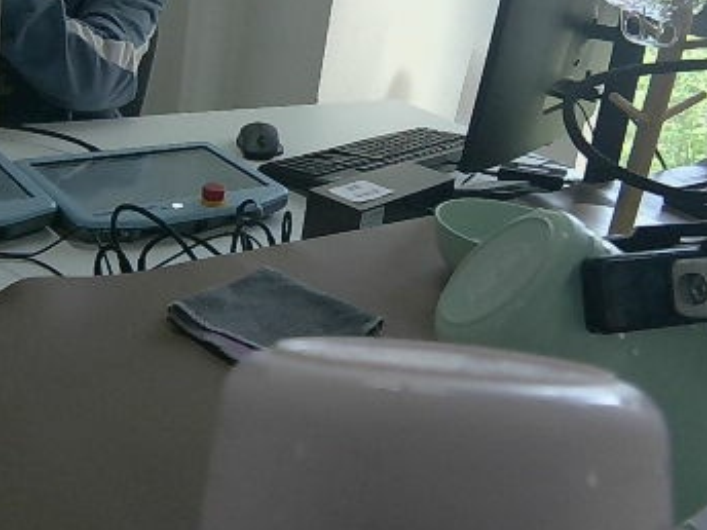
Input: What is the depth separation between the point at (153, 528) and the point at (582, 68), the farther of the two? Measure in centimetres. Tell me briefly.
Output: 81.9 cm, approximately.
